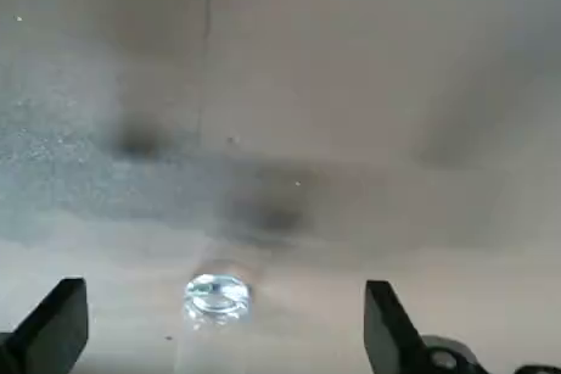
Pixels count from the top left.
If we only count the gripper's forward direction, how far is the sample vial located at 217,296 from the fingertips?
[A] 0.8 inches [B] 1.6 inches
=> B
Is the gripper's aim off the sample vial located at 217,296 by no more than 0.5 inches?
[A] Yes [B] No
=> B
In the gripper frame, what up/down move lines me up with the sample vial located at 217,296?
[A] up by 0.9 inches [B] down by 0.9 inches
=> B
